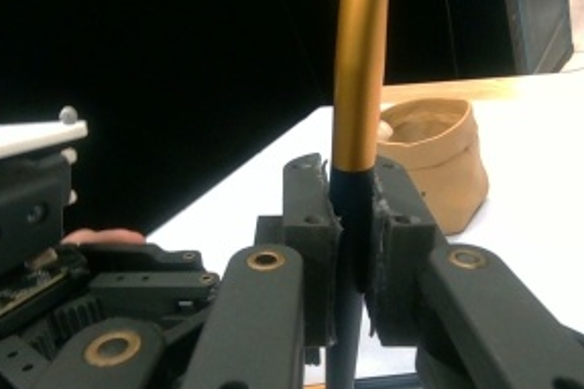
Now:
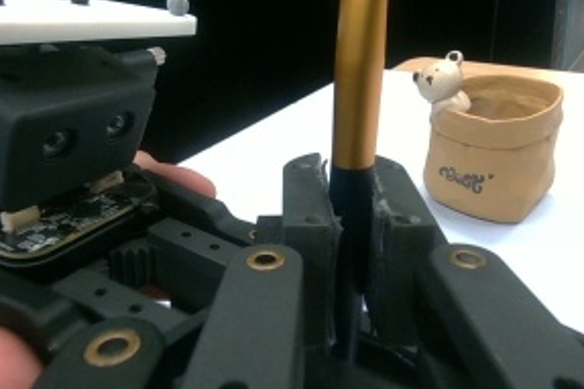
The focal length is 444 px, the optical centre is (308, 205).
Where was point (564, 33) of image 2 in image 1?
[522, 35]
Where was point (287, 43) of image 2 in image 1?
[260, 96]
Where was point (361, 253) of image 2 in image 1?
on the gripper
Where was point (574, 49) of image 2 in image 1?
[539, 47]
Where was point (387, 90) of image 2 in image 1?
hidden
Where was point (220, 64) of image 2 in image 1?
[199, 127]
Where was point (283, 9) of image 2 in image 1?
[250, 65]
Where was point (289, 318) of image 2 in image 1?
on the gripper
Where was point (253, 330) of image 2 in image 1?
on the gripper
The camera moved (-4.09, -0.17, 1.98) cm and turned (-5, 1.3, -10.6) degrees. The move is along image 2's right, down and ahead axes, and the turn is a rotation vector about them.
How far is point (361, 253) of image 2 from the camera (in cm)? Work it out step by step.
Match in image 1: it moves with the camera, so can't triangulate
Depth ~ 9.2 cm
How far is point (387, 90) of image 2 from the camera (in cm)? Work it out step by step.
Match in image 1: hidden, so can't triangulate
Depth ~ 51.8 cm
